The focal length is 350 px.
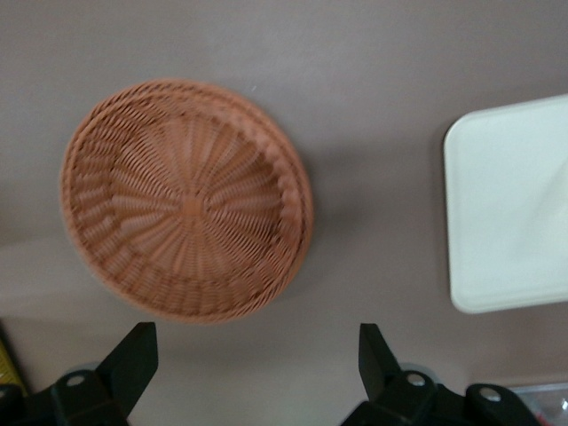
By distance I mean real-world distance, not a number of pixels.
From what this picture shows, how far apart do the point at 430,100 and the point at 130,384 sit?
1.323 ft

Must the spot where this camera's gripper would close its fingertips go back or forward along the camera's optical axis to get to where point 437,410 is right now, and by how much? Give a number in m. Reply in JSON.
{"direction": "back", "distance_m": 0.066}

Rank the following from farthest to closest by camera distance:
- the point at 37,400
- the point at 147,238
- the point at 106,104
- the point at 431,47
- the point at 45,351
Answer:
the point at 45,351 → the point at 147,238 → the point at 431,47 → the point at 106,104 → the point at 37,400

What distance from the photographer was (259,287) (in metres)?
0.433

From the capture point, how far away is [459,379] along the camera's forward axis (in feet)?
1.714

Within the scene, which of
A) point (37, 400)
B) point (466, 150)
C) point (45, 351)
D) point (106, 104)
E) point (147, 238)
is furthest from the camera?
point (45, 351)

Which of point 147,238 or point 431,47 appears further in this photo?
point 147,238

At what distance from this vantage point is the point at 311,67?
1.280ft

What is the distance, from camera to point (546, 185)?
16.55 inches

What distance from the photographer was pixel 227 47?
38.7 centimetres

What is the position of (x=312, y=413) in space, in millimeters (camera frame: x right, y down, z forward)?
(43, 318, 556)

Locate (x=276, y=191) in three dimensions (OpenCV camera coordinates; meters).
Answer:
(-0.012, -0.032, 0.420)

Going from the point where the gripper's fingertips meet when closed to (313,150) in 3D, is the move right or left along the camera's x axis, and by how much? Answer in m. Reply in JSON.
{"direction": "right", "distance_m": 0.045}

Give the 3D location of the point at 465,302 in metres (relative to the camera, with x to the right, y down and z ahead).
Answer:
(0.248, 0.117, 0.473)

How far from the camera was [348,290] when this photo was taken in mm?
481

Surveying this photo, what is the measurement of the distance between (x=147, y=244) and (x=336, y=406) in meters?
0.387

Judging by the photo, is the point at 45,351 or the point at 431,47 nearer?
the point at 431,47

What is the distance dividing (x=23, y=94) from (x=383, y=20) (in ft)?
1.411

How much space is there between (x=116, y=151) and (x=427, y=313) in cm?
46.4

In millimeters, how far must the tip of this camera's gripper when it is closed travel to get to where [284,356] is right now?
392

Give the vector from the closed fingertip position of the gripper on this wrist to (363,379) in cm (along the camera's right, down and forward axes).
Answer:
(4.3, 1.3, -2.4)

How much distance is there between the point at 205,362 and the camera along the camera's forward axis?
532 millimetres

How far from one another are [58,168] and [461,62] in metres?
0.506

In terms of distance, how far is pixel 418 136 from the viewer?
41.0 centimetres

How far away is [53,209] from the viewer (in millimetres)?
459

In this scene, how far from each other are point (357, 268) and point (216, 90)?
11.29 inches

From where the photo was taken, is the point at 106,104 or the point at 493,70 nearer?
the point at 106,104
